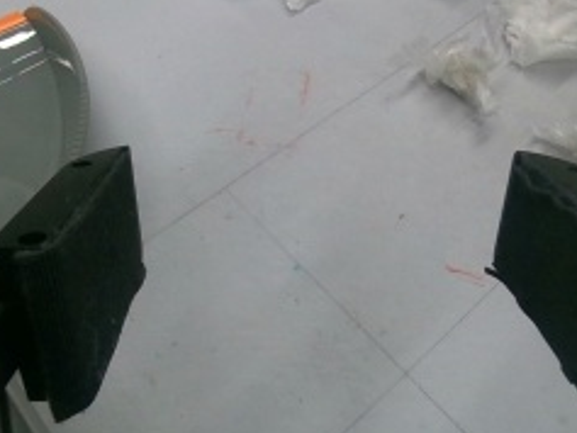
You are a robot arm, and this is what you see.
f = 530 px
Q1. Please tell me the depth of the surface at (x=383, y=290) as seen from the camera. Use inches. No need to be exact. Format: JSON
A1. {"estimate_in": 7}

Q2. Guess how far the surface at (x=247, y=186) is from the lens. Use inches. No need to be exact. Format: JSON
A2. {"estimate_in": 8}

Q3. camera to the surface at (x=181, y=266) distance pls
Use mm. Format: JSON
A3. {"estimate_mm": 184}

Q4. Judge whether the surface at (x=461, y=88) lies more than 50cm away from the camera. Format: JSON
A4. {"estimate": false}

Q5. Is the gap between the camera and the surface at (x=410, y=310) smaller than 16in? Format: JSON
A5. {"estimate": true}

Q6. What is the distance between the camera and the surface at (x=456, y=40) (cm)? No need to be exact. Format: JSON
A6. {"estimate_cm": 24}

